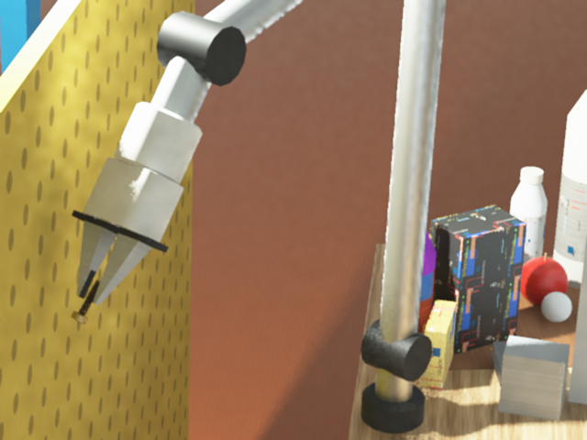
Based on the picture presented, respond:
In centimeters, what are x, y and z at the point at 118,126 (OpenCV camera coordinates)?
(-19.1, -10.3, 201.2)

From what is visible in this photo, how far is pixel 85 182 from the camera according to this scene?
1.850 metres

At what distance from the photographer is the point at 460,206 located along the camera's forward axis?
4300mm

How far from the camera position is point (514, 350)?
7.151 ft

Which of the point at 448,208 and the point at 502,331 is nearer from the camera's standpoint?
the point at 502,331

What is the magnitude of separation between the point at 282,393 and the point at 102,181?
1.800 meters

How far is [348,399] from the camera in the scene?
344.6cm

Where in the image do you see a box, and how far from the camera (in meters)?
[440, 343], 2.217 meters

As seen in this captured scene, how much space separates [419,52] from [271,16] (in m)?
0.277

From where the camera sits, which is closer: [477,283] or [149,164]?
[149,164]

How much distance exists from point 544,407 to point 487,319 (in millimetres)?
187

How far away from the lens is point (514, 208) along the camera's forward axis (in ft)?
8.314

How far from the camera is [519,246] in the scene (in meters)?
2.319

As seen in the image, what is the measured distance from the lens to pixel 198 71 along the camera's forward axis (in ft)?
5.540

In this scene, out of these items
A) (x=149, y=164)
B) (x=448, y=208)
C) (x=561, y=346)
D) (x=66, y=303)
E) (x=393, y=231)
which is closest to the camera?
(x=149, y=164)

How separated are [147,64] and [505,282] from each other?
539 millimetres

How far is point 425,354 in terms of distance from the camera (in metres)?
2.130

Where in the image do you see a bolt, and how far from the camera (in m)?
(86, 305), 1.685 m

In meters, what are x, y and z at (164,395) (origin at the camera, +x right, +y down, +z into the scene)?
(-0.177, 0.241, 2.519)
